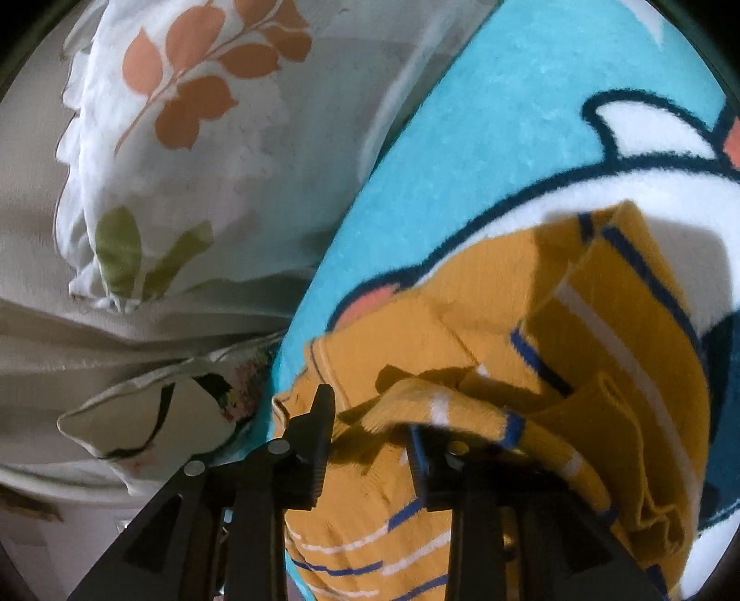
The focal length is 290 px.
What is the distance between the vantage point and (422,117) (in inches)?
5.04

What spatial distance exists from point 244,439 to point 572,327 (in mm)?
466

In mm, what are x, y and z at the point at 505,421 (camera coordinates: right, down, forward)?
(40, 30, 70)

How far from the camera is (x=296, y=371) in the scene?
0.264m

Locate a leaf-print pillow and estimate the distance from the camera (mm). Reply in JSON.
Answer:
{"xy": [175, 152], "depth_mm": 91}

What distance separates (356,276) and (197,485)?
0.151m

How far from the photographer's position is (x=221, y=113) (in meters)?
0.087

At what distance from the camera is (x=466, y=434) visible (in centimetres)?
7.7

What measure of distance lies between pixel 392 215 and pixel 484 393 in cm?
10.8

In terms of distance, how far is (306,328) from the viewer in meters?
0.243

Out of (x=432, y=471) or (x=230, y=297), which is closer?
(x=432, y=471)

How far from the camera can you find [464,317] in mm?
107

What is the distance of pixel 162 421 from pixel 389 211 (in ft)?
0.983

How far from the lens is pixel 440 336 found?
0.385 feet

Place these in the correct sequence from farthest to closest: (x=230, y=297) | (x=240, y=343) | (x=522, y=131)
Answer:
(x=240, y=343)
(x=230, y=297)
(x=522, y=131)

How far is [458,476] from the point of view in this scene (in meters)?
0.067

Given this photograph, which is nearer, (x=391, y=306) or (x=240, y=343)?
(x=391, y=306)

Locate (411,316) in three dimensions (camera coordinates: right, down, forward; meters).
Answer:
(0.021, 0.000, 0.129)
